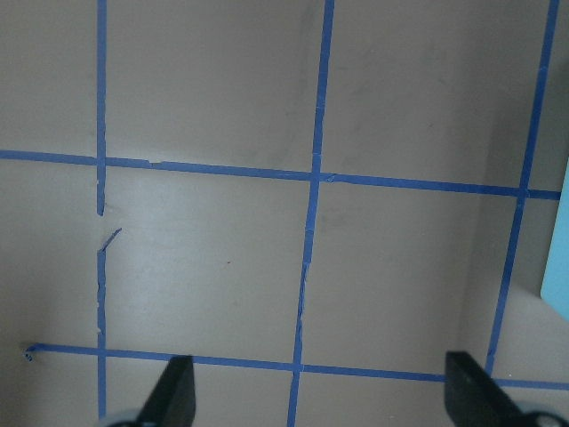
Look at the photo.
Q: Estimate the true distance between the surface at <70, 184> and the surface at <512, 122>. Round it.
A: Around 51 centimeters.
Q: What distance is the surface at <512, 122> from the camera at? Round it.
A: Estimated at 46 centimeters.
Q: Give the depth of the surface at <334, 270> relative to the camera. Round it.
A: About 49 centimeters from the camera.
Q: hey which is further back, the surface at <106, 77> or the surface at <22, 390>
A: The surface at <22, 390> is farther.
